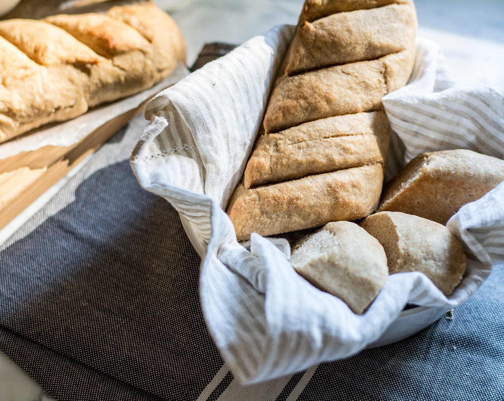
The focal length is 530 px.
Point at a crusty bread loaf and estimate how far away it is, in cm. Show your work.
Location: (306, 202)
Edges: (230, 217), (380, 185)
Span in pixels = √((380 − 230)² + (217 − 185)²) = 153 px
Physical span ≈ 9.0 cm
Depth = focal length × physical span / span in pixels = 530 × 9.0 / 153 = 31.2 cm
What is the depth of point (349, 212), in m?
0.31
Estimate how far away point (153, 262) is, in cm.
34.8
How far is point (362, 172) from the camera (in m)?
0.32
